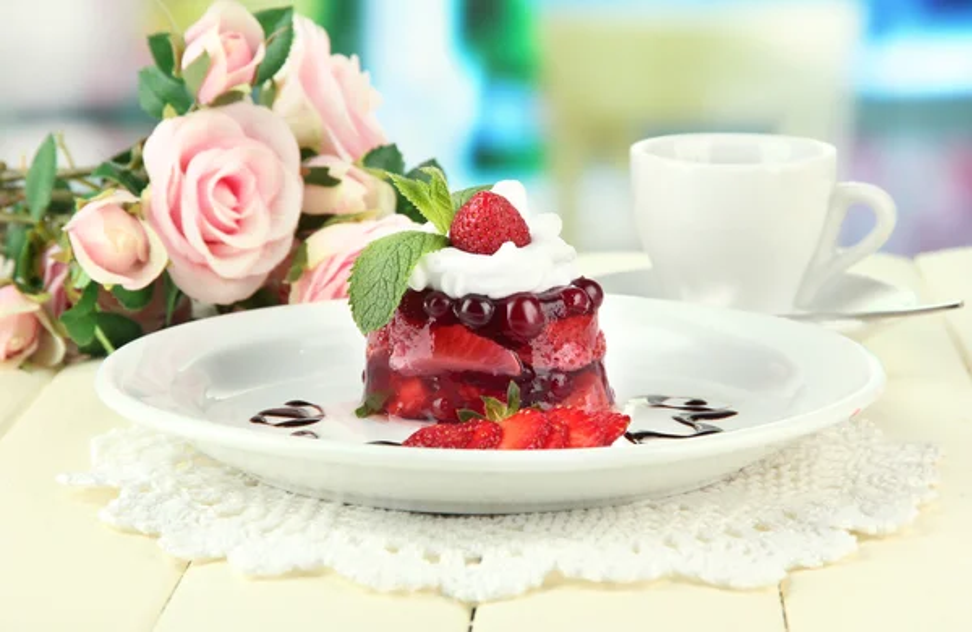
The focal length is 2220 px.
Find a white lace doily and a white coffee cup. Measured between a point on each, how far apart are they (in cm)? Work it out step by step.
White lace doily: pixel (527, 545), depth ≈ 57.5 cm
White coffee cup: pixel (747, 217), depth ≈ 79.8 cm
Difference in the image plane ≈ 12.6 cm
Depth difference = 79.8 − 57.5 = 22.3 cm
Straight-line distance = √(difference in the image plane² + depth difference²) = √(12.6² + 22.3²) = 25.6 cm
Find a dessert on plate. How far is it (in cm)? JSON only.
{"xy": [477, 313], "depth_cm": 66.0}
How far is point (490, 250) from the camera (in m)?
0.665
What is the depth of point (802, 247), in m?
0.811
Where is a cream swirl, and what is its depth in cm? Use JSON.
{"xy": [504, 261], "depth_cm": 66.1}
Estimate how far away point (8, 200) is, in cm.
84.5
